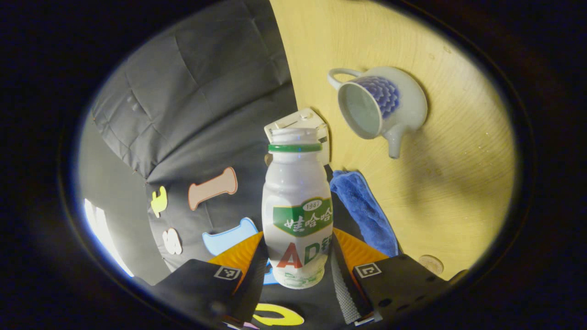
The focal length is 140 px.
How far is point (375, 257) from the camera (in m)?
0.067
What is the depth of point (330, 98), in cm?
31.2
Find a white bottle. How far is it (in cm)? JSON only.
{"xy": [296, 211], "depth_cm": 8.6}
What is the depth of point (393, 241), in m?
0.272
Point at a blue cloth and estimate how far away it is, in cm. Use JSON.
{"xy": [349, 186], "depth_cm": 39.0}
